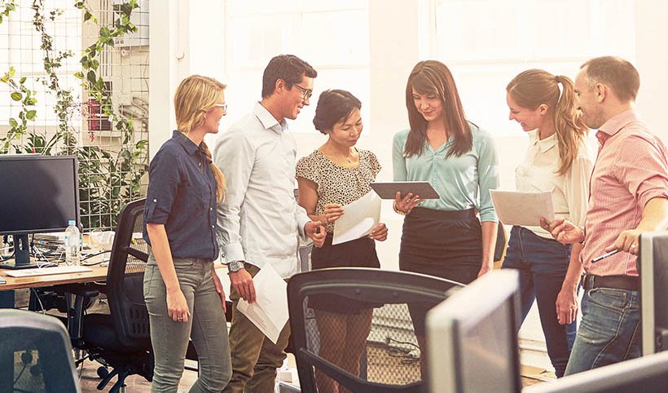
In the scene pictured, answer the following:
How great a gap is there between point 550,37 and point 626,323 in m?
2.73

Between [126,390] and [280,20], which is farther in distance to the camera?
[280,20]

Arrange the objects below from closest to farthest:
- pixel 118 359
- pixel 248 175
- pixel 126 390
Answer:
pixel 248 175
pixel 118 359
pixel 126 390

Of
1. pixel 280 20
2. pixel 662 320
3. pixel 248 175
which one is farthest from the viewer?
pixel 280 20

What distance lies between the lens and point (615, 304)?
7.21 ft

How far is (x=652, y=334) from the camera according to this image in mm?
1321

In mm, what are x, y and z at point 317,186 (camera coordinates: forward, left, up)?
(3268, 68, 42)

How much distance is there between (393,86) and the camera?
504 cm

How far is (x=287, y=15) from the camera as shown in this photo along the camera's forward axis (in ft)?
19.0

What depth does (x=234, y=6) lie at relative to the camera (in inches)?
243

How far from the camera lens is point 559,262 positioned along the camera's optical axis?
312 centimetres

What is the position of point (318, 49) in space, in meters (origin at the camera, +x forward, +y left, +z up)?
(5.61, 0.11, 1.03)

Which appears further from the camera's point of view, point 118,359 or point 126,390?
point 126,390

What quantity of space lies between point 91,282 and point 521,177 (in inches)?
80.9

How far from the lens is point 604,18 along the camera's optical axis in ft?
14.3

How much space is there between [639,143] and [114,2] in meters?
5.02

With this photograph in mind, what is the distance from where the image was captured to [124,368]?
12.1 ft

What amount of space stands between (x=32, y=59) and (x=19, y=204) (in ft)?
11.3

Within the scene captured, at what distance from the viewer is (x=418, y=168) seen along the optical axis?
317 cm

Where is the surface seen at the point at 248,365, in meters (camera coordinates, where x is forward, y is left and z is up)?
(2.96, 0.31, -0.63)

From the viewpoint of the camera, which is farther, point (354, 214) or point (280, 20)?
point (280, 20)

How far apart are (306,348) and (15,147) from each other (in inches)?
178

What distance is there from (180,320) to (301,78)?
0.99 metres
